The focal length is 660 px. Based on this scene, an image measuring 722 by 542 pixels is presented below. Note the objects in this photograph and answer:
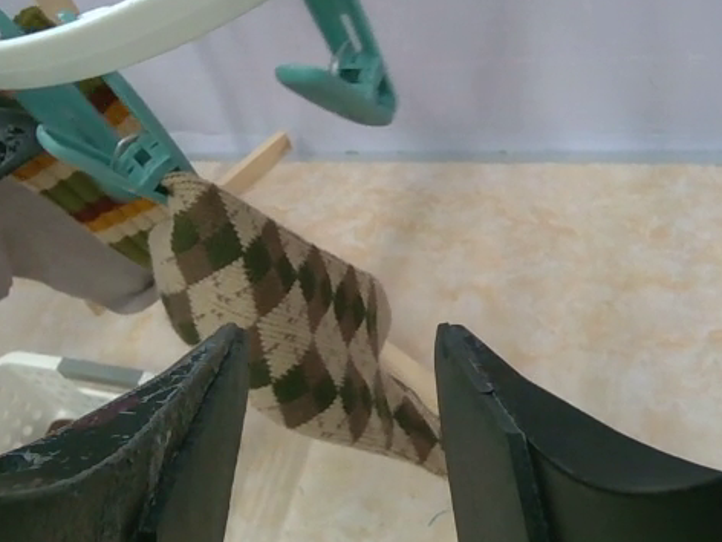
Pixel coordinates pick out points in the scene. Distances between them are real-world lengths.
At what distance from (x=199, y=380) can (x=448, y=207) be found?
0.533 meters

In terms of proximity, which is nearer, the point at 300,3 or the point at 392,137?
the point at 300,3

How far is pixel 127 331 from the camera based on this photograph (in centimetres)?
63.3

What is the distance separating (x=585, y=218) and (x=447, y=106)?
17.8 cm

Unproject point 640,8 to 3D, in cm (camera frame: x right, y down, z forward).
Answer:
(22.6, -21.2, 52.3)

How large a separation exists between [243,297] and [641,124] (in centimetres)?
51.5

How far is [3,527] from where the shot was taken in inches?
1.80

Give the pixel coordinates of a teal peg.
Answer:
(94, 127)

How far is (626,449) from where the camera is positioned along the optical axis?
0.080 m

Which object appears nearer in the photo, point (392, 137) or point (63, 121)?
point (63, 121)

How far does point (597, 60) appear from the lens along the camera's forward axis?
1.872 ft

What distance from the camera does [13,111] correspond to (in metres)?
0.199

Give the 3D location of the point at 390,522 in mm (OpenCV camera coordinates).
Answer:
(21, 174, 464)

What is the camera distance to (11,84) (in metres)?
0.178

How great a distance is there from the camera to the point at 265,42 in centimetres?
64.9

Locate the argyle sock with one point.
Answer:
[295,319]

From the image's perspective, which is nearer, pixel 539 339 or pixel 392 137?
pixel 539 339

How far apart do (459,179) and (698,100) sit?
0.221 meters

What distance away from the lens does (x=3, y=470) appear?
70 millimetres
